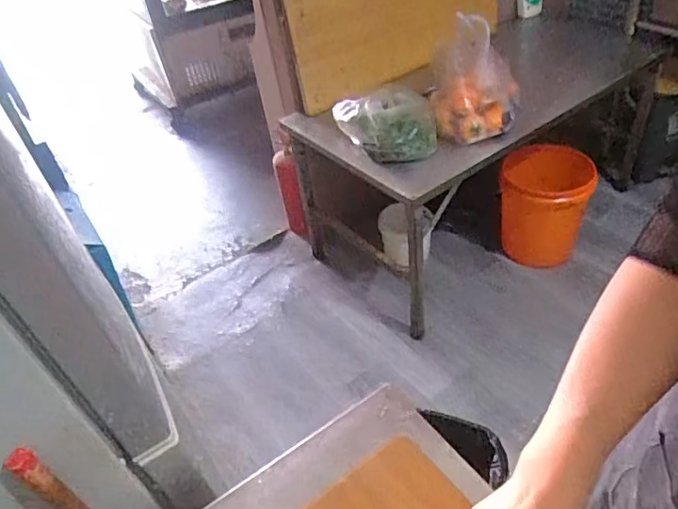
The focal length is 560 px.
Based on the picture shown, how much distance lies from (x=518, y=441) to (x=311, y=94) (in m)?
1.048

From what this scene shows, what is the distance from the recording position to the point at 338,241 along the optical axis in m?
1.684

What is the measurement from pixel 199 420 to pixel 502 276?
0.936 metres

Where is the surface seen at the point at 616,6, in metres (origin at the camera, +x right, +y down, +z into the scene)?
(0.835, -0.749, 1.644)

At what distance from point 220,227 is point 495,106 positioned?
1020 mm

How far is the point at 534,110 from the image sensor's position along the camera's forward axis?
1327mm

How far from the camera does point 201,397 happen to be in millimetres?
1505

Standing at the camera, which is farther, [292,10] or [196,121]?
[196,121]

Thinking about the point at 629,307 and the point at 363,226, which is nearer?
the point at 629,307

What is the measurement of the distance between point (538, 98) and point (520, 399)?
80.7cm

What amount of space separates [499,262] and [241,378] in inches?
33.50

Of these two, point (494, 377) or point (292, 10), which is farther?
point (494, 377)

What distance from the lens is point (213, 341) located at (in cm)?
165.0

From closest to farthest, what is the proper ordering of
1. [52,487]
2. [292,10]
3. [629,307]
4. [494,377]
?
[629,307] → [52,487] → [292,10] → [494,377]

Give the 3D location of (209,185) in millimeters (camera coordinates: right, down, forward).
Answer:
(-473, -252, 2070)

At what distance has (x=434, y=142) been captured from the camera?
1299 millimetres

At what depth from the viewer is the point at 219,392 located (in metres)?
1.509

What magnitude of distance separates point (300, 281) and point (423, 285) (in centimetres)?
40.3

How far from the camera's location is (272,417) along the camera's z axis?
148.3 cm

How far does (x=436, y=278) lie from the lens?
1.615m

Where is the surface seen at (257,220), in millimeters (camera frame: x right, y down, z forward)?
(-278, -117, 1932)

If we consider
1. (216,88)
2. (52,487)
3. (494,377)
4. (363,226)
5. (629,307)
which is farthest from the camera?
(216,88)

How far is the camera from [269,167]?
82.80 inches
